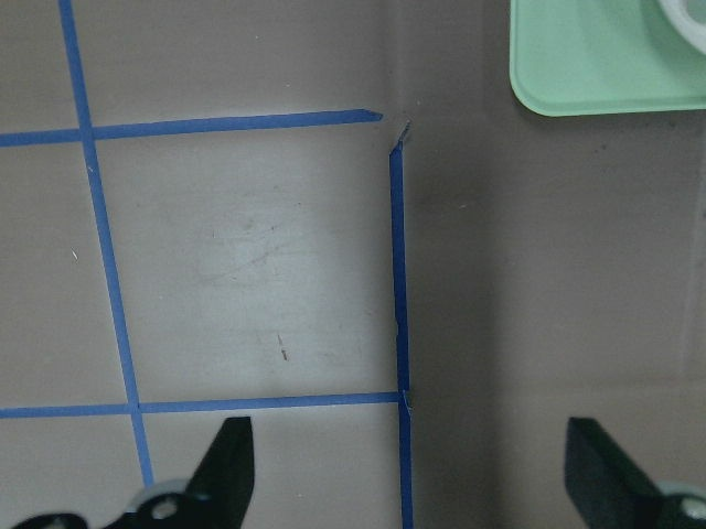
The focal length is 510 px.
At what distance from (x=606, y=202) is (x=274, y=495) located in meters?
0.378

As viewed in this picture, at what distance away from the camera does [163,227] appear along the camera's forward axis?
0.408 metres

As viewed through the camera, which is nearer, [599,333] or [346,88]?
[346,88]

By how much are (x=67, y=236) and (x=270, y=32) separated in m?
0.228

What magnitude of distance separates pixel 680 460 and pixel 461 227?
28.8 centimetres

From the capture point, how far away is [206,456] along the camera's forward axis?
0.409 ft

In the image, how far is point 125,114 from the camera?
0.389m

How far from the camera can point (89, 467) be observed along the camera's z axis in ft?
1.511

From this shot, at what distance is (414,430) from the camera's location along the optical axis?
44.6 centimetres

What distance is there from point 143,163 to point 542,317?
0.341 meters

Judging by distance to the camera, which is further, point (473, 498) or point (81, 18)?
point (473, 498)

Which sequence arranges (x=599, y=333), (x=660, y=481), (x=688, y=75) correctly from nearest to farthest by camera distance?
(x=688, y=75) < (x=599, y=333) < (x=660, y=481)

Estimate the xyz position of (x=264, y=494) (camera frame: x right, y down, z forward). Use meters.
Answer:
(-0.083, 0.207, 0.464)

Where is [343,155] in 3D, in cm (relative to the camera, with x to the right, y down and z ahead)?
(-0.9, -8.5, 39.3)

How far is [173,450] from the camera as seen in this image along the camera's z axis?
0.455m

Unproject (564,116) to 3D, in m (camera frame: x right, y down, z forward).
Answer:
(0.156, -0.113, 0.384)

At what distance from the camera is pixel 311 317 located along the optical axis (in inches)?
16.66

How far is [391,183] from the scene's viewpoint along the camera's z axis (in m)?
0.397

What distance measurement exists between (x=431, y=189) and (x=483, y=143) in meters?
0.051

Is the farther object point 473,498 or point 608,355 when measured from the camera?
point 473,498

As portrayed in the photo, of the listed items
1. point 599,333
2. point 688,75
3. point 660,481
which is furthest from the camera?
point 660,481

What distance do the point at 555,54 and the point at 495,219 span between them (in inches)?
4.98

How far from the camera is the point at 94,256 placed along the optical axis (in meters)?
0.415
